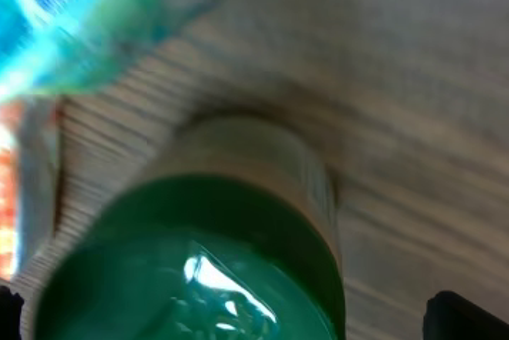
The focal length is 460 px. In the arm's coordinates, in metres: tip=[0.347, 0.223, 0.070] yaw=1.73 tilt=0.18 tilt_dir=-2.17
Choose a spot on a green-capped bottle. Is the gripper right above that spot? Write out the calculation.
Green-capped bottle: at (191, 307)
Spot straight below the gripper: (233, 314)
Gap right in the picture ≈ -0.007 m
Gap up in the picture ≈ 0.007 m
Picture right, in the arm's axes = (cos(yaw), sin(yaw)) = (cos(1.73), sin(1.73)) = (-0.159, 0.987)
Picture up, in the arm's axes = (-sin(yaw), cos(yaw)) = (-0.987, -0.159)
Move = gap right × picture right + gap up × picture up = -0.007 × (-0.159, 0.987) + 0.007 × (-0.987, -0.159) = (-0.006, -0.008) m
Goal = tip + move = (0.347, 0.223) + (-0.006, -0.008) = (0.341, 0.215) m
Length of the move = √((-0.006)² + (-0.008)²) = 0.010 m
Lined up (within 0.02 m)? 0.010 < 0.02, so yes
